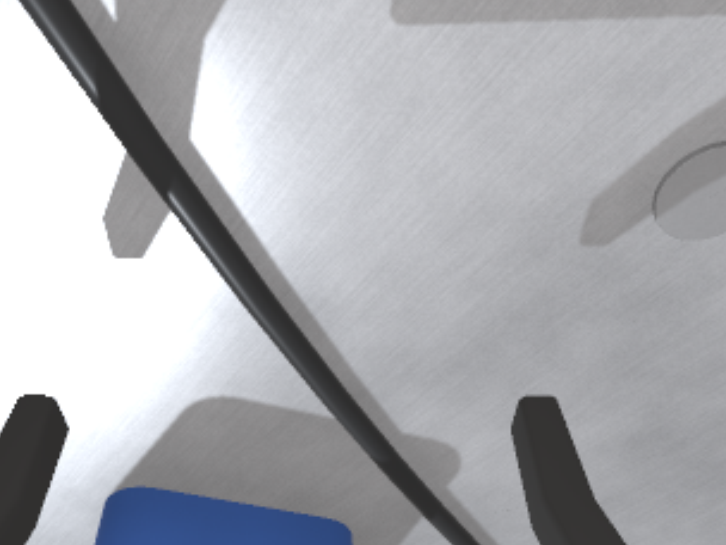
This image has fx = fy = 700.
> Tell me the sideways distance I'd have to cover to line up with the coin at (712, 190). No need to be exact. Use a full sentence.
The left/right displacement of the coin at (712, 190) relative to the tool tip is 3 inches to the right.
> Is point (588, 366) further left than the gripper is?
no
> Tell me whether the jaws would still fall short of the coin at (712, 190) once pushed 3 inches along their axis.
no
